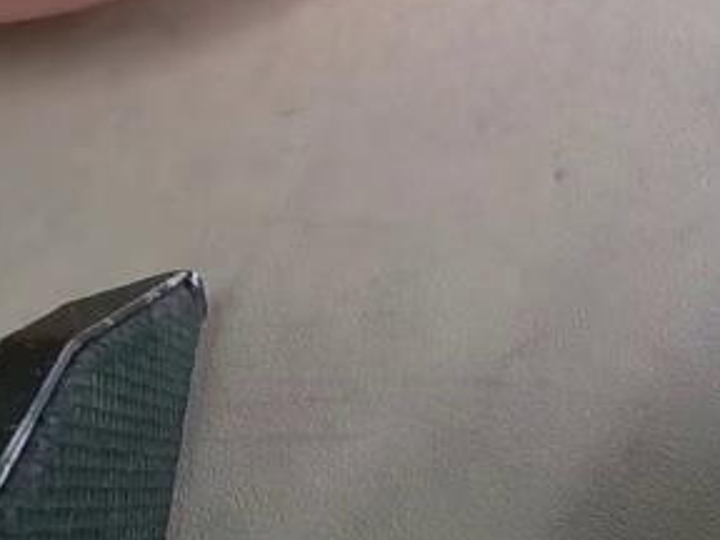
is the camera less than 4 centimeters away from pixel [516, 433]
Answer in JSON.
Answer: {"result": false}
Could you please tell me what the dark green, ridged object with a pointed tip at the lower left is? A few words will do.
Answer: Probably a gripper finger
Measured from the camera, is the bare beige table at [668, 78] farther than pixel [663, 408]? Answer in JSON.
Answer: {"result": true}
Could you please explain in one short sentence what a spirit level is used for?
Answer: A spirit level is used to check whether a surface is perfectly horizontal or vertical.
depth from camera for pixel [11, 18]
Answer in centimeters. A rough figure will do. Answer in JSON.
Answer: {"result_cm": 13}
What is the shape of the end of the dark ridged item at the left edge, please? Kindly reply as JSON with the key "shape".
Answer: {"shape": "tapered"}
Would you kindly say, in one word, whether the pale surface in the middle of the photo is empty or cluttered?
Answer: Empty
